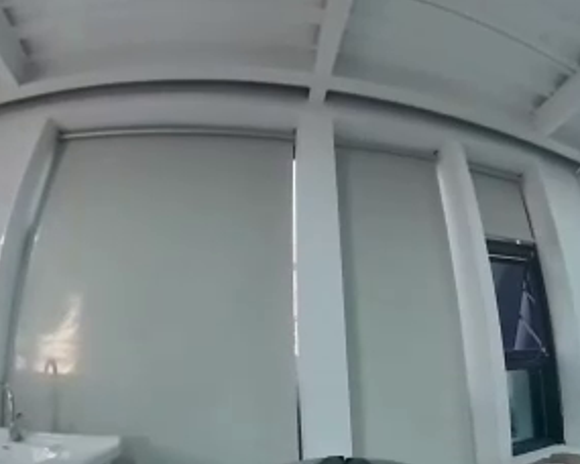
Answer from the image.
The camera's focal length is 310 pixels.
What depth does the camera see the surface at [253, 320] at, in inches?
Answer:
Depth: 59.0in.
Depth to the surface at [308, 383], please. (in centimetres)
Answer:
Its depth is about 125.7cm.
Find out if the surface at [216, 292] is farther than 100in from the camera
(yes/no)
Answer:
no
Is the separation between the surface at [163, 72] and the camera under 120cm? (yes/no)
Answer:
no
